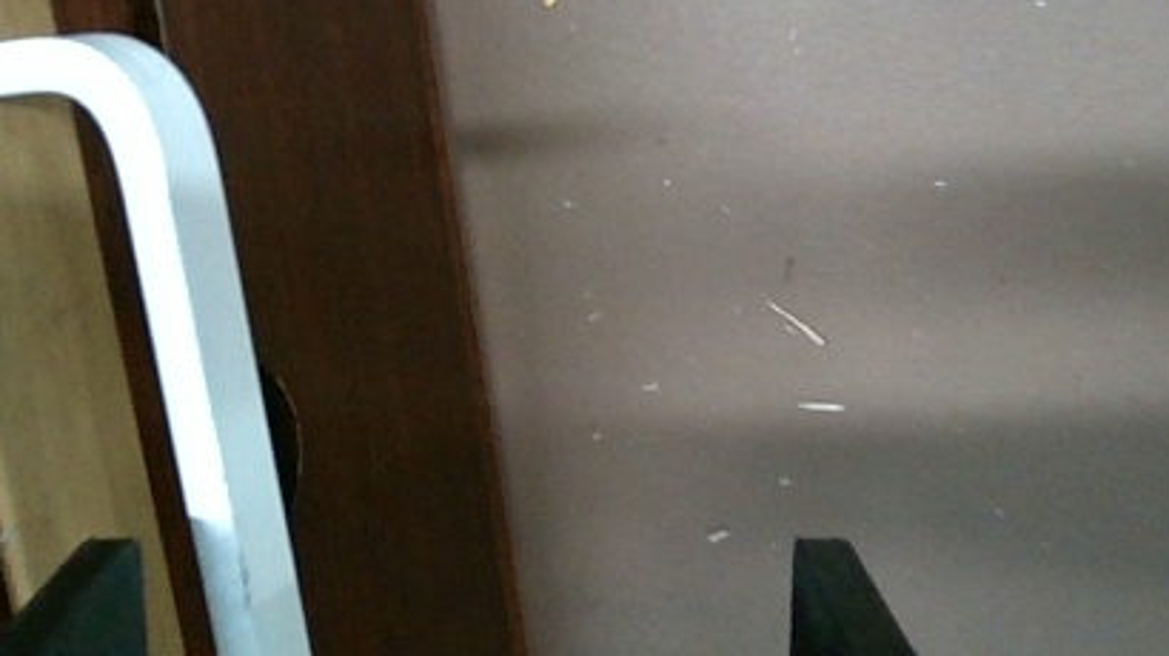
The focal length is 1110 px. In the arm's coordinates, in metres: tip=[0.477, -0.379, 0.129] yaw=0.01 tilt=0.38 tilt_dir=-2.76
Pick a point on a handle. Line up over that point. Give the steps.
Handle: at (218, 414)
Where the gripper would land: (673, 295)
Error right in the image: about -0.029 m
Error up in the image: about 0.030 m, ignoring height (the point only appears below the landing spot because of the viewpoint)
Image right, in the arm's axes = (cos(yaw), sin(yaw)) = (cos(0.01), sin(0.01)) = (1.000, 0.010)
Image up, in the arm's axes = (-sin(yaw), cos(yaw)) = (-0.010, 1.000)
Move = error right * image right + error up * image up = -0.029 * (1.000, 0.010) + 0.030 * (-0.010, 1.000) = (-0.029, 0.030) m
Target = tip + move = (0.477, -0.379) + (-0.029, 0.030) = (0.448, -0.349) m
Distance to move = sqrt((-0.029)^2 + 0.030^2) = 0.042 m
Lined up before moving (within 0.02 m)? 0.042 >= 0.02, so no
